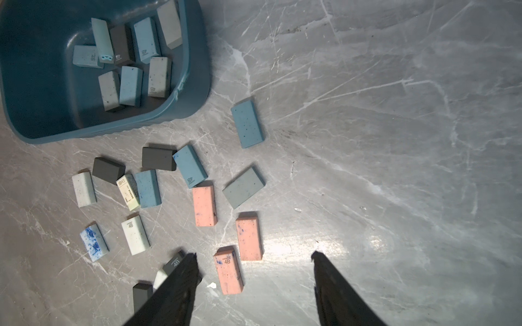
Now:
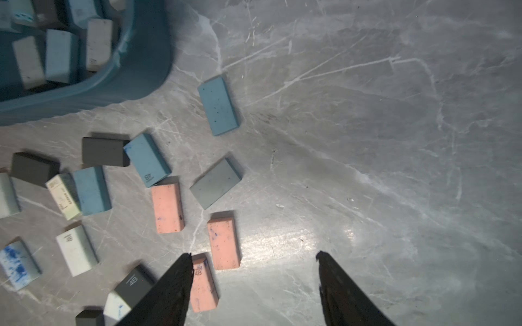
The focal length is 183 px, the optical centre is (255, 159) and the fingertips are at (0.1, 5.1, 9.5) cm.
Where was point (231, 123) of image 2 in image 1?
[257, 138]
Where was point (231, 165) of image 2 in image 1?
[257, 173]
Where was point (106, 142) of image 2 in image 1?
[160, 151]
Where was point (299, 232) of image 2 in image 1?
[314, 234]
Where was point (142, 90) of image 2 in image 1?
[188, 111]
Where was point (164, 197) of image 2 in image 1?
[202, 197]
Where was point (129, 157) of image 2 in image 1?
[176, 163]
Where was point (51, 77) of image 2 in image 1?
[123, 101]
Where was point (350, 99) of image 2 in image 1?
[364, 118]
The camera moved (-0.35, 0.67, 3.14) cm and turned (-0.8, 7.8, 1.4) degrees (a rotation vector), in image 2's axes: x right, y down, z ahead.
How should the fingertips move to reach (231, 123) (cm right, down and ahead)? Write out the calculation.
In image 1: (257, 138)
Lens distortion: small
Corrected for the turn = (257, 138) rotated by (0.8, -7.8, -1.4) degrees = (231, 135)
Disparity in y = 135 - 123 = 12 px
Pixels from centre = 135 - 159 = -24 px
Depth = (focal length × move down - pixels from centre × move ahead) / disparity = (183 × 0.67 - (-24) × 3.14) / 12 = (122.61 - (-75.36)) / 12 = 197.97 / 12 = 16.5 cm
Right of the camera ≈ -2.1 cm
Down from the camera ≈ -3.0 cm
Offset = (right, down, depth) - fingertips = (-2.1, -3.0, 16.5) - (0.1, 5.1, 9.5) = (-2.2, -8.1, 7.0) cm
Would the fingertips close on that exact spot? no
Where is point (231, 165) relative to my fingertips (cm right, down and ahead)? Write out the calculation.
In image 1: (257, 173)
Lens distortion: small
Corrected for the turn = (257, 173) rotated by (0.8, -7.8, -1.4) degrees = (232, 171)
Disparity in y = 171 - 165 = 6 px, too small to triangulate
Depth ≈ 17.2 cm
Right of the camera = (x - centre x) × depth / focal length = (231 - 255) × 17.2 / 183 = -2.3 cm
Down from the camera = (y - centre y) × depth / focal length = (165 - 159) × 17.2 / 183 = 0.6 cm
Offset = (right, down, depth) - fingertips = (-2.3, 0.6, 17.2) - (0.1, 5.1, 9.5) = (-2.4, -4.5, 7.7) cm
Would the fingertips close on that exact spot? no
